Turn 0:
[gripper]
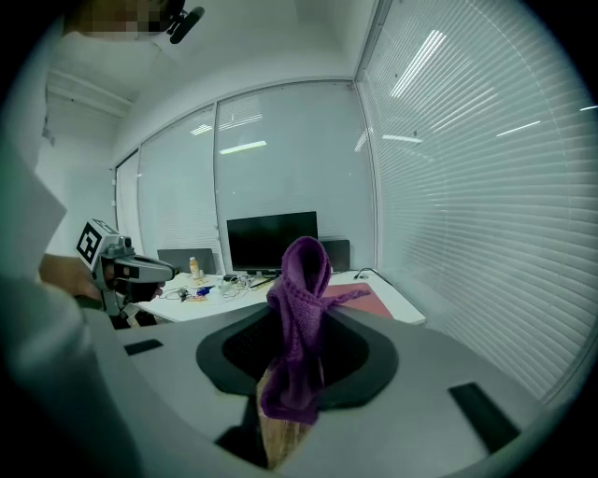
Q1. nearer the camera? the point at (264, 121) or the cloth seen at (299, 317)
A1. The cloth seen at (299, 317)

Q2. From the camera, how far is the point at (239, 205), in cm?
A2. Approx. 105.1 centimeters

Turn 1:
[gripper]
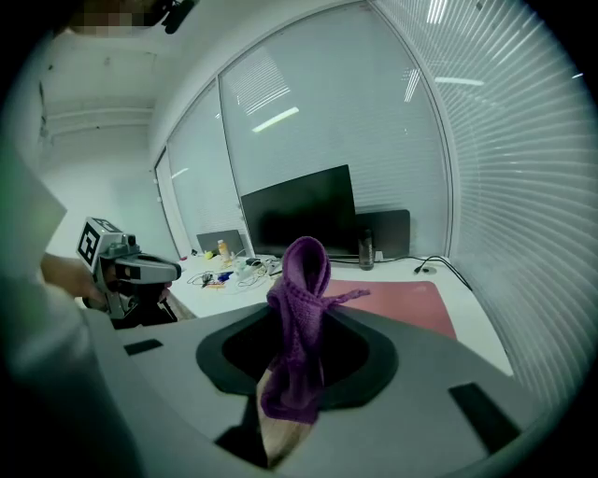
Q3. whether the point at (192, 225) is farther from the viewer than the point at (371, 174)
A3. Yes

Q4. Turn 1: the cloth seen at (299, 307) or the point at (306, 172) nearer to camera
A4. The cloth seen at (299, 307)

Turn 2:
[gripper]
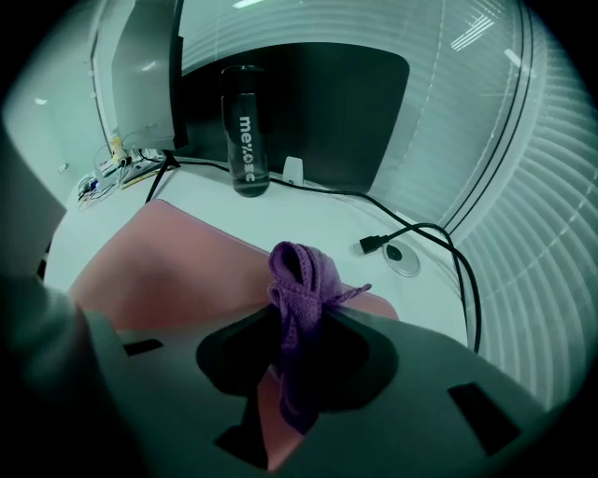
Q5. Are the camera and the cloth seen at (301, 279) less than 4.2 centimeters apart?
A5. No

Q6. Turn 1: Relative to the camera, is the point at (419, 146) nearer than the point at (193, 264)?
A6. Yes

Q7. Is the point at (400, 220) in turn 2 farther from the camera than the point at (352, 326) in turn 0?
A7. Yes

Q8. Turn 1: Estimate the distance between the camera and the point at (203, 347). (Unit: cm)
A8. Approx. 4.3 centimeters

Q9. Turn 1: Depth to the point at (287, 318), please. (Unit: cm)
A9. Approx. 8.1 centimeters

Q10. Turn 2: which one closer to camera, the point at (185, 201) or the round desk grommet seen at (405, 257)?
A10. The round desk grommet seen at (405, 257)

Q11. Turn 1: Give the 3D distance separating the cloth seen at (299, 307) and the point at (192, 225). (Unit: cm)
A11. Approx. 193.1 centimeters

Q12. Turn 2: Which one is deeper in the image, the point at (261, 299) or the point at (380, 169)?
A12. The point at (380, 169)

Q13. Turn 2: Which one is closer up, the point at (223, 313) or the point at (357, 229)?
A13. The point at (223, 313)

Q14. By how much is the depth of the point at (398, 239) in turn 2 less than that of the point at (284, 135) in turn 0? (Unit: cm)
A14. 74.5 centimeters

